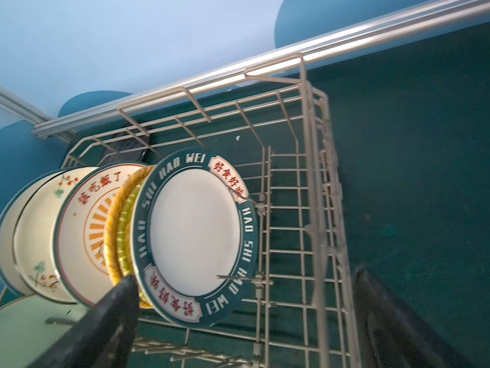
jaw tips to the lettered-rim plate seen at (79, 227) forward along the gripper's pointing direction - 184 millimetres.
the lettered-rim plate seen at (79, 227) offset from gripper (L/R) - Left: 215 millimetres.
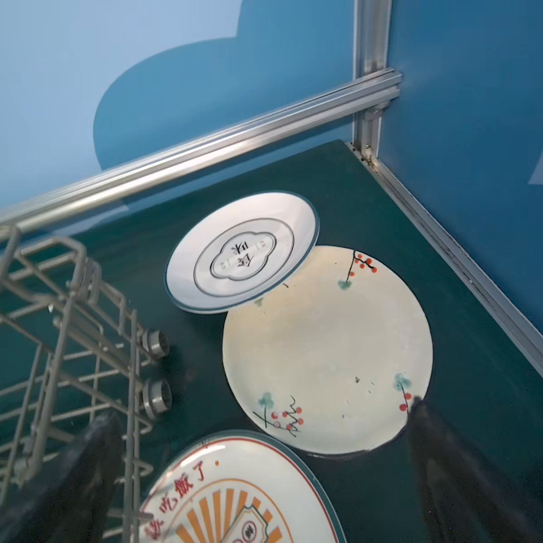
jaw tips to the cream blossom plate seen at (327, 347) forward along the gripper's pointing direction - 163 millimetres.
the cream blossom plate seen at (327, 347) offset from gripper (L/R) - Right: 73 millimetres.
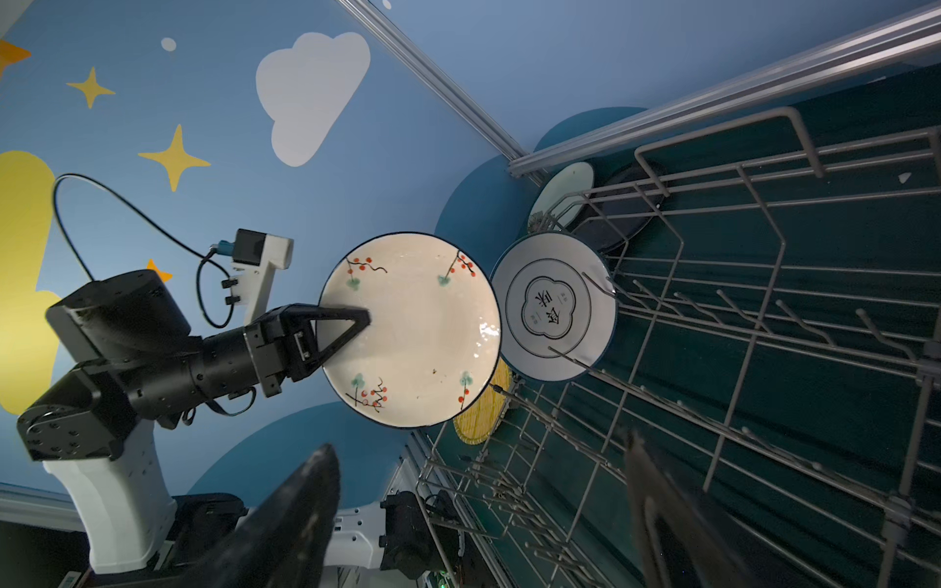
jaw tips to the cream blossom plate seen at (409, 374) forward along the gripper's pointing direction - 217 millimetres.
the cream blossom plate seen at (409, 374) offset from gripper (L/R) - Left: 66 millimetres.
